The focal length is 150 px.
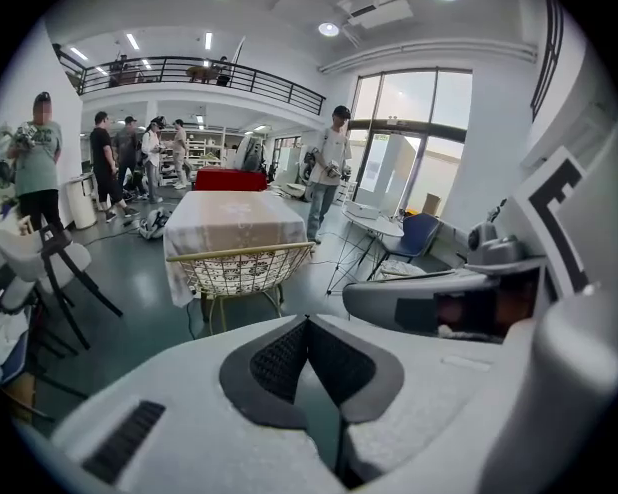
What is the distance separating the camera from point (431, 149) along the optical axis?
252.7cm

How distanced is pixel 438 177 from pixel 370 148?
2.006m

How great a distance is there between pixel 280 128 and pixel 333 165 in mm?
4970

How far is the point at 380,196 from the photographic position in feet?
8.946

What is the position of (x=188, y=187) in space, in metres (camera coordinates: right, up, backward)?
(-2.492, 1.219, -2.488)

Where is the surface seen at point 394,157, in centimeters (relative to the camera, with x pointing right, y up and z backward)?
(158.7, 164.4, -231.8)

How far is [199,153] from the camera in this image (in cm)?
334.5

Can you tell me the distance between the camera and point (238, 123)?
12.793 feet

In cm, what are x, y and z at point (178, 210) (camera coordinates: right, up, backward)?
(-61.1, 16.7, -56.2)

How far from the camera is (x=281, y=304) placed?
3.471 feet

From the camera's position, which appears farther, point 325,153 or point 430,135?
point 430,135

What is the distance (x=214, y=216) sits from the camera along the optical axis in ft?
1.931

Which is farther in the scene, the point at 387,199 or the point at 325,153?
the point at 387,199

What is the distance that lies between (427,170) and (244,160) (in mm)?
3791

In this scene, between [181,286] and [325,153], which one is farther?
[325,153]

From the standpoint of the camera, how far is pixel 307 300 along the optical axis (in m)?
1.150

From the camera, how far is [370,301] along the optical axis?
94mm

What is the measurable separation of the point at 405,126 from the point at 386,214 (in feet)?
8.032

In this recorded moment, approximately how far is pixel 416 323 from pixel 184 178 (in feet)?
12.411

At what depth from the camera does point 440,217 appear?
256.2 cm

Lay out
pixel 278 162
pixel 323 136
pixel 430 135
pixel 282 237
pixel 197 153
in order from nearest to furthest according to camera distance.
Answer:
1. pixel 282 237
2. pixel 323 136
3. pixel 430 135
4. pixel 197 153
5. pixel 278 162

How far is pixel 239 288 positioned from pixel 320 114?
6.313m

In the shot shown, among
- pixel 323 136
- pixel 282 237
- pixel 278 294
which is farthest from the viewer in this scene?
pixel 323 136
